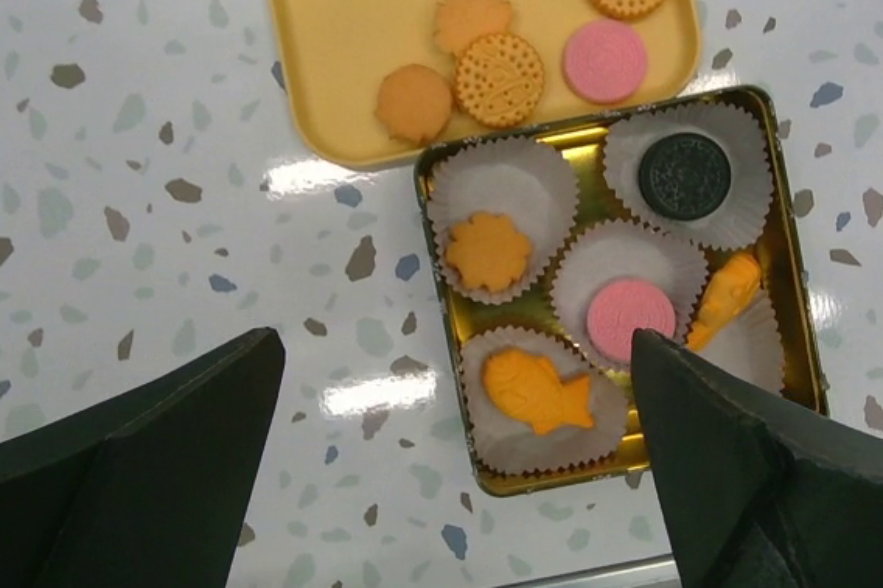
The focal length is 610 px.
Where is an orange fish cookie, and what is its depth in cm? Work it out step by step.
Pixel: (524, 383)
Edges: (484, 370), (591, 417)
Size in the image = sqrt((591 - 484)**2 + (417 - 370)**2) = 117 px
Real size ~ 6.1 cm
Distance = focal length * real size / size in the image = 610 * 6.1 / 117 = 31.8 cm
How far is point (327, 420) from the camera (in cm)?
33.7
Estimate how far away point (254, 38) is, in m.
0.333
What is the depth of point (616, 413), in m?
0.310
